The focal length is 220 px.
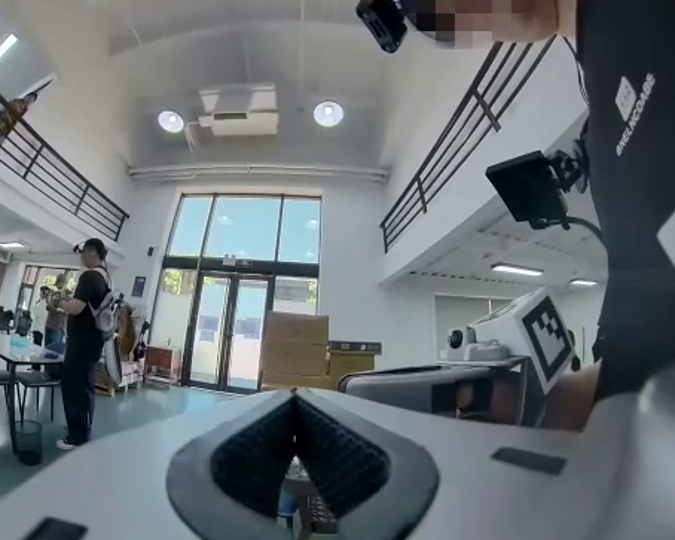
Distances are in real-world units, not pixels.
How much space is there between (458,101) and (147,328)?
19.929 ft

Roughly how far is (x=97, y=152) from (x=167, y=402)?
507.1 centimetres

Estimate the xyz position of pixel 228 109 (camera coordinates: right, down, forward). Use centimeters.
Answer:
(-175.2, -282.7, 309.6)

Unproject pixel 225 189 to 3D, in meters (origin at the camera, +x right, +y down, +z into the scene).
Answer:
(-2.569, -1.934, 4.669)

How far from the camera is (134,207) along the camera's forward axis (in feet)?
13.049

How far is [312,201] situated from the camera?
5.085 m

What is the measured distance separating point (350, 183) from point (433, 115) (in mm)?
2462

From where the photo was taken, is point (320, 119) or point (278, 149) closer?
point (320, 119)

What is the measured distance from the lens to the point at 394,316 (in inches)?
172.85

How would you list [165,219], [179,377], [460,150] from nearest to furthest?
1. [460,150]
2. [179,377]
3. [165,219]

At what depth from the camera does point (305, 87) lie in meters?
3.578

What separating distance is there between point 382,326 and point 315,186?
331.3cm

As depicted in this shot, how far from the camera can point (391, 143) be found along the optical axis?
439.3cm

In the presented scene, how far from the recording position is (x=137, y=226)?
12.712 ft

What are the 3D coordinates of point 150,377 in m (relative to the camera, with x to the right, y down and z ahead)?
(-3.443, 2.080, 3.070)

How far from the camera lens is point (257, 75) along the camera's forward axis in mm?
3298

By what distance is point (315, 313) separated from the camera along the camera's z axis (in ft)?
14.088

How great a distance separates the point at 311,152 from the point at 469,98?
11.507 ft

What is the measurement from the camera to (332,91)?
3.699 meters

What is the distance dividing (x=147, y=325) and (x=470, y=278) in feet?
22.357

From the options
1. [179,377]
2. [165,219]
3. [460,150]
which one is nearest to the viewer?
[460,150]

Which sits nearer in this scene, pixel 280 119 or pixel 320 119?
pixel 320 119
